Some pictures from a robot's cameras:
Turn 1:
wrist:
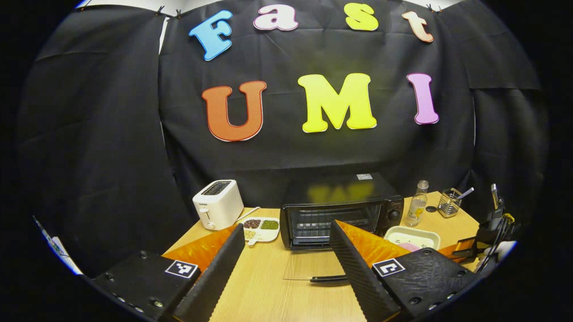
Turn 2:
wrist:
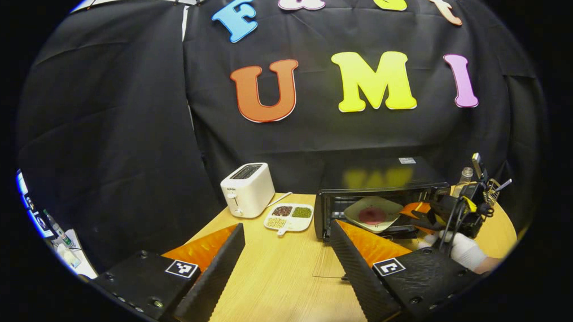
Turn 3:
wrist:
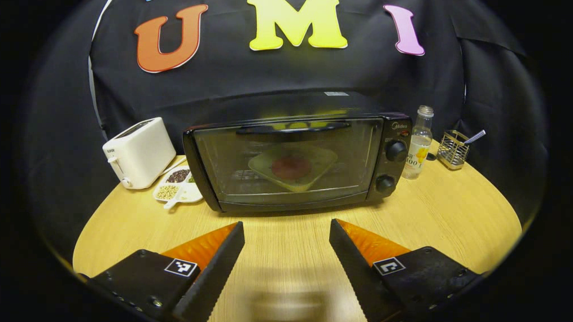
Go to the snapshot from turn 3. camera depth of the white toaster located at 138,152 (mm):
313
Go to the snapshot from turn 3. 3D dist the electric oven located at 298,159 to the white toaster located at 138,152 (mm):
366
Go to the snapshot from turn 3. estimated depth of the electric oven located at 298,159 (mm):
232
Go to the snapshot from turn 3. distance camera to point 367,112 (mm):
214
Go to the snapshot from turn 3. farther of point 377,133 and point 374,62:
point 374,62
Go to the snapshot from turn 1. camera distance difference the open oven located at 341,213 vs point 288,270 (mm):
170
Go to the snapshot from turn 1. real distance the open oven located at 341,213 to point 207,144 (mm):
631
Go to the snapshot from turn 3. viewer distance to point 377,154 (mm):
232
